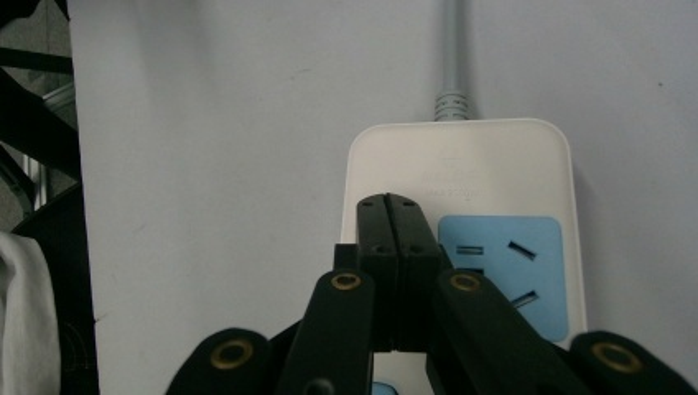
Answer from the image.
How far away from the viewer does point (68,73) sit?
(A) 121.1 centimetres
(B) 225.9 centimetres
A
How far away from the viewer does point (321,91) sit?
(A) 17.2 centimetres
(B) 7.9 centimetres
A
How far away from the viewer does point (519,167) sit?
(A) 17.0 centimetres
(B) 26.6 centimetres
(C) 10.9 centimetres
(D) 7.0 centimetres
C
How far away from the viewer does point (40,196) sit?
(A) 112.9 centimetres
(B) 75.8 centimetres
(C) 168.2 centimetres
A
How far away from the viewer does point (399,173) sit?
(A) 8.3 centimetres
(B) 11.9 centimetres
B
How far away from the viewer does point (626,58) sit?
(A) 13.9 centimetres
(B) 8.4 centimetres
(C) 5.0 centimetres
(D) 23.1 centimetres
A
